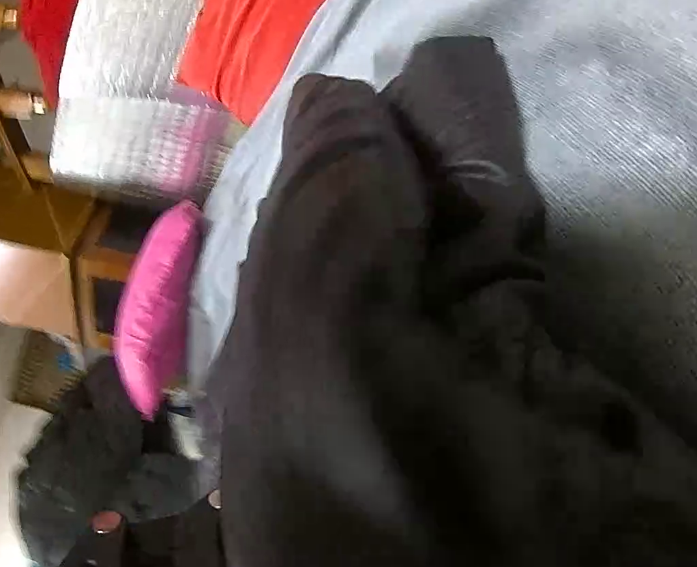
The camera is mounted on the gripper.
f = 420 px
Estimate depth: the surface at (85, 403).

87.7 centimeters

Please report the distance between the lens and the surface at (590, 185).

10.4 centimeters

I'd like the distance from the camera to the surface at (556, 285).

10.9 centimeters

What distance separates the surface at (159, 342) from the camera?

74.1 centimeters

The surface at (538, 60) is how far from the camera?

13.2 centimeters

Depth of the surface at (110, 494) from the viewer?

71.0 centimeters

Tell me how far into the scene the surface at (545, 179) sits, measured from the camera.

12.1 centimeters

